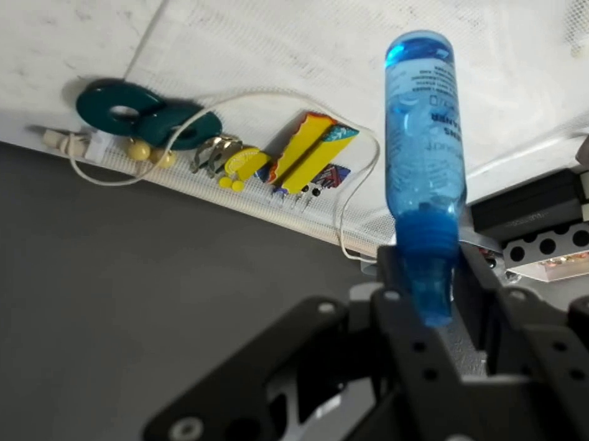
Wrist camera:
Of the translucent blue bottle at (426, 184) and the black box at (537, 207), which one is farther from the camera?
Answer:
the black box
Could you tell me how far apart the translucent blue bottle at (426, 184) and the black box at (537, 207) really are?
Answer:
approximately 32.0 centimeters
